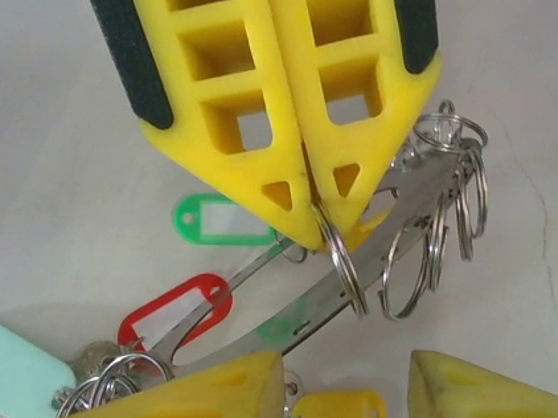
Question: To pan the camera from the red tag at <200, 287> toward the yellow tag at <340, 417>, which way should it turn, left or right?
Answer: right

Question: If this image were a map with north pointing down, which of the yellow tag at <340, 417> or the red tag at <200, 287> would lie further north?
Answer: the yellow tag

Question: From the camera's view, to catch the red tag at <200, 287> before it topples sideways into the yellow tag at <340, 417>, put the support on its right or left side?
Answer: right

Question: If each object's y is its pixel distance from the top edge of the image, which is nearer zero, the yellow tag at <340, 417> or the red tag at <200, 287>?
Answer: the red tag

